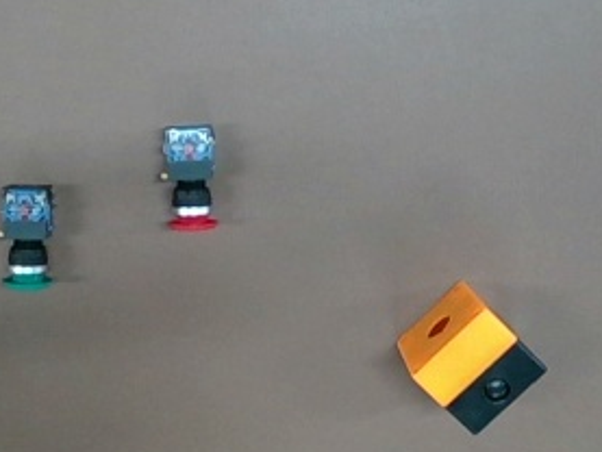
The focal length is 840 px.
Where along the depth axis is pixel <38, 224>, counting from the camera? Looks like 613 mm.
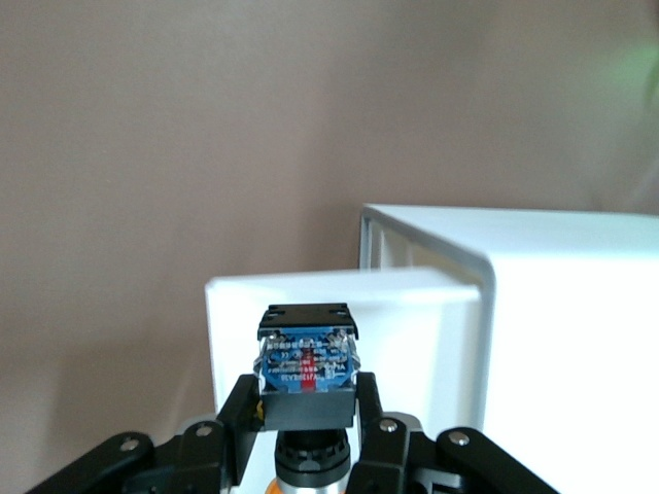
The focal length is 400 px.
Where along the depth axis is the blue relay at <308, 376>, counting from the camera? Looks like 136 mm.
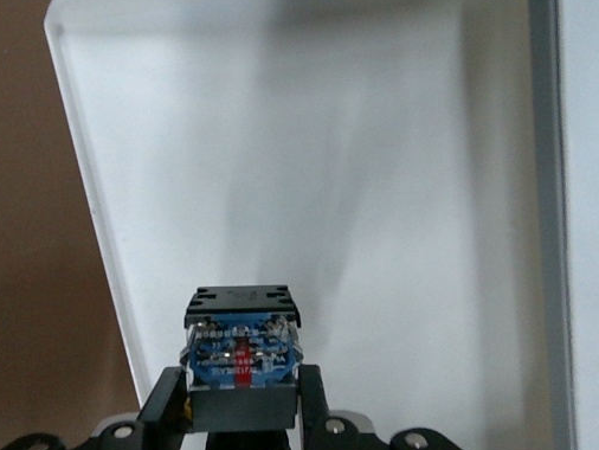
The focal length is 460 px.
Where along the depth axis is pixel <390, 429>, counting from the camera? Looks like 351 mm.
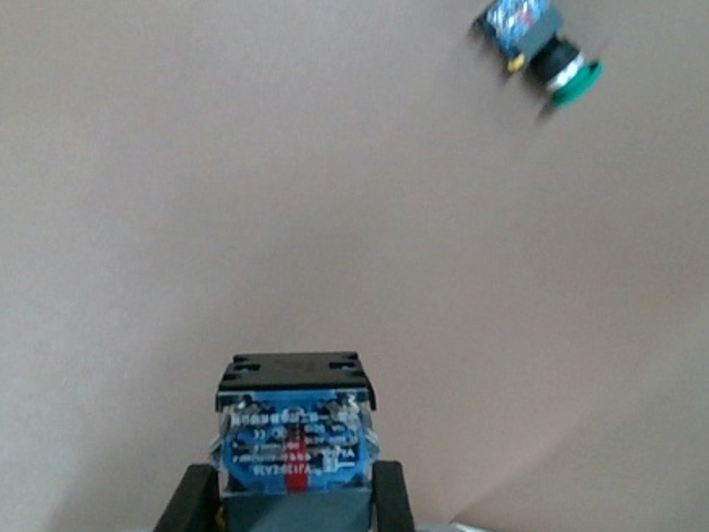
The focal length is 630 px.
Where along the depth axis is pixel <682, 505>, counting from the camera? Looks like 522 mm.
